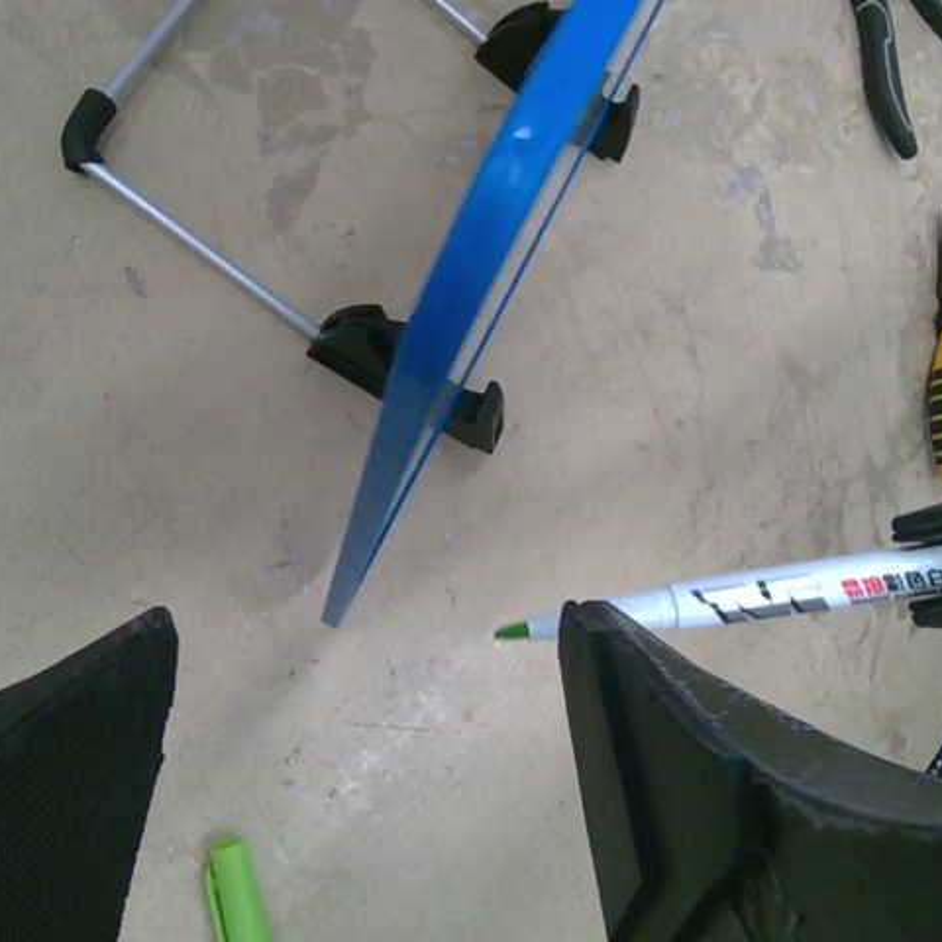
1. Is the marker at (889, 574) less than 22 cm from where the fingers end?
Yes.
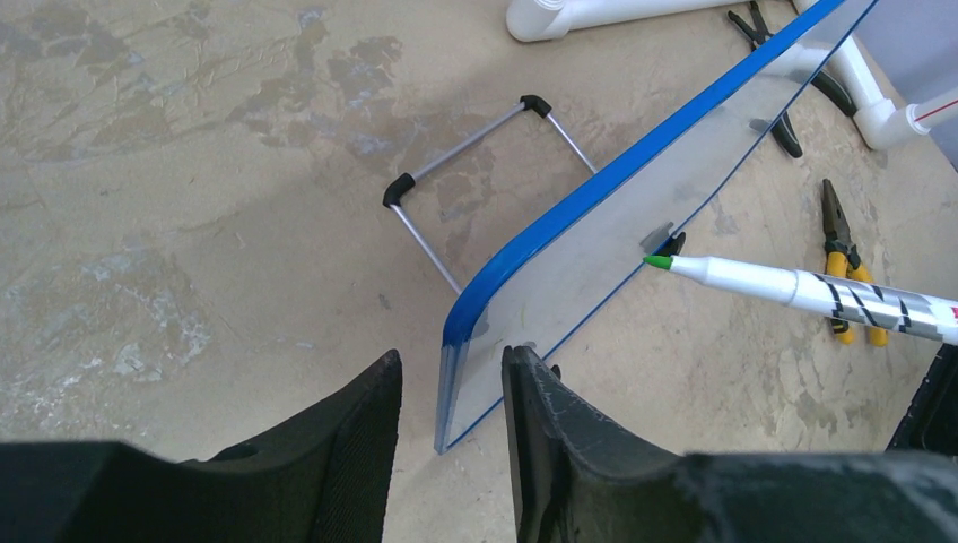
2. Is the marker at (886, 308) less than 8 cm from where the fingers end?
No.
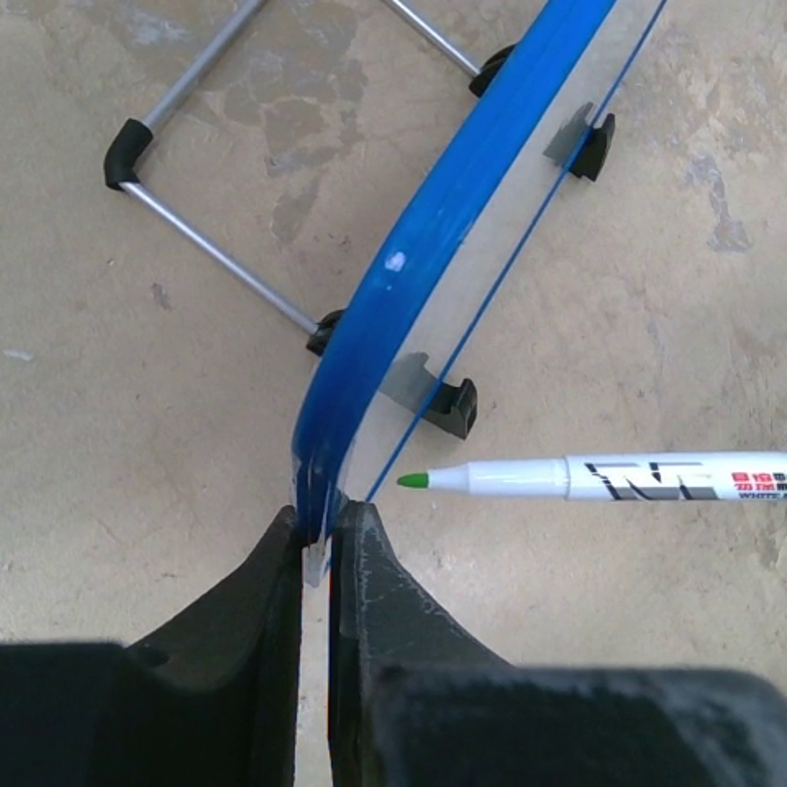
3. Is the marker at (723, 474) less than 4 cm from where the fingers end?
No.
